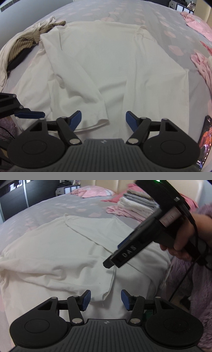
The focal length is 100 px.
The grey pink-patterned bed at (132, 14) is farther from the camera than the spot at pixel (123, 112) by 30.0cm.
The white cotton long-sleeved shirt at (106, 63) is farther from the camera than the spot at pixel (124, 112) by 7.1cm.
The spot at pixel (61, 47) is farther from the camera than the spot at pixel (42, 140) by 26.8cm.
